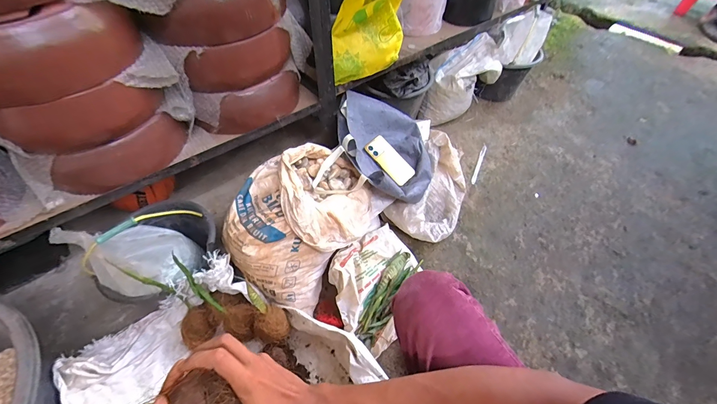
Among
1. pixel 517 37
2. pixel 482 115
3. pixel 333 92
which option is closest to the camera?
pixel 333 92

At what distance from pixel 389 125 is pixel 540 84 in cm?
82.6

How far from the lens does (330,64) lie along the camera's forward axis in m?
0.874

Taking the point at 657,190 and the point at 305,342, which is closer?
the point at 305,342

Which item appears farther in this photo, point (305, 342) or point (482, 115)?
point (482, 115)

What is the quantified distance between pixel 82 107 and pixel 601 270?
1304 millimetres

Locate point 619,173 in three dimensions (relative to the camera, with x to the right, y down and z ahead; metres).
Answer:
(0.899, -0.098, 1.090)

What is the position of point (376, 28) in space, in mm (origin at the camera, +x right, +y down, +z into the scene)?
(49, -477, 871)

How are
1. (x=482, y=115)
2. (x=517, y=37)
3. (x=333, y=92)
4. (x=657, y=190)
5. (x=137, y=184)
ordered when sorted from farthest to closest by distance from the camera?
1. (x=482, y=115)
2. (x=517, y=37)
3. (x=657, y=190)
4. (x=333, y=92)
5. (x=137, y=184)

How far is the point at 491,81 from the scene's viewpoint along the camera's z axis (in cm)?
123.9

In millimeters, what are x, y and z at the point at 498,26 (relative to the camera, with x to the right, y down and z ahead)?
(563, -706, 1271)

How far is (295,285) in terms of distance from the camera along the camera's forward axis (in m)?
0.818

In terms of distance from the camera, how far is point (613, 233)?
0.963 metres

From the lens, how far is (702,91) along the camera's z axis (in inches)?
45.59

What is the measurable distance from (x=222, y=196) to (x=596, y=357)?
1177 mm

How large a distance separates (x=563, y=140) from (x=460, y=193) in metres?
0.510

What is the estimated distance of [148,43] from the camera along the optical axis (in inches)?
27.07

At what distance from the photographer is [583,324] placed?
827 mm

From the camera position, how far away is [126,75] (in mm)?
619

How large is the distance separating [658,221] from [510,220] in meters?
0.435

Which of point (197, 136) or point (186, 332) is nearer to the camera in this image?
point (186, 332)

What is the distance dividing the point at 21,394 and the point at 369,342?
25.59 inches

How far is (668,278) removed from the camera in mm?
857
